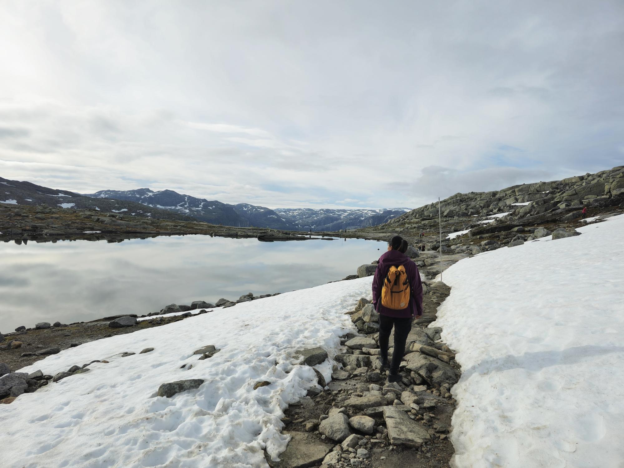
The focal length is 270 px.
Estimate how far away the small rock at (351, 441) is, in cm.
475.4
